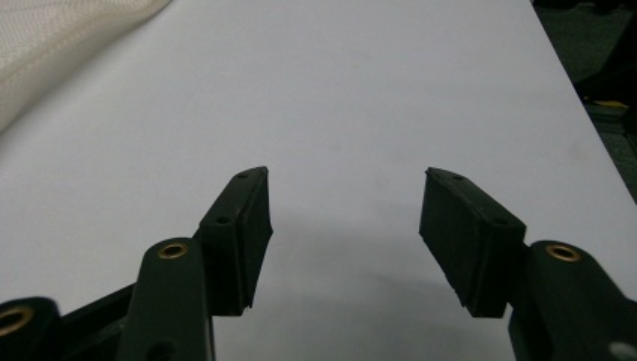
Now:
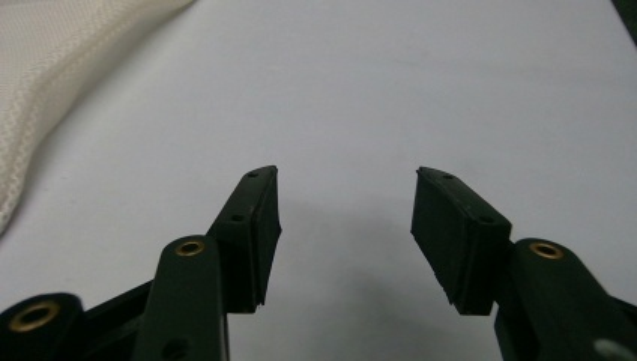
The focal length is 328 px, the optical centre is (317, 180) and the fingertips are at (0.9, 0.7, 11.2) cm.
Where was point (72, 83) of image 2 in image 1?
[20, 88]
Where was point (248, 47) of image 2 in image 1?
[205, 56]
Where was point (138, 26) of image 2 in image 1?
[94, 36]
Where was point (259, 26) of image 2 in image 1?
[216, 37]
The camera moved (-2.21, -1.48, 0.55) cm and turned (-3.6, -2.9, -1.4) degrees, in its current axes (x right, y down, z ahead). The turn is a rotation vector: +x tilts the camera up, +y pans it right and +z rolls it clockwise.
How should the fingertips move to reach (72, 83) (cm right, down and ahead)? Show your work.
In image 1: (20, 88)
Lens distortion: small
Corrected for the turn = (20, 88) rotated by (3.6, 2.9, 1.4) degrees = (46, 63)
Parallax in x = 46 − 72 = -26 px
Pixels from centre = 46 − 317 = -271 px
Depth = (focal length × move right − pixels from centre × move ahead) ÷ parallax = (328 × (-2.21) − (-271) × 0.55) ÷ (-26) = (-724.88 − (-149.05)) ÷ (-26) = -575.83 ÷ (-26) = 22.1 cm
Right of the camera ≈ -16.7 cm
Down from the camera ≈ -6.6 cm
Offset = (right, down, depth) − fingertips = (-16.7, -6.6, 22.1) − (0.9, 0.7, 11.2) = (-17.6, -7.3, 10.9) cm
Would the fingertips close on that exact spot? no
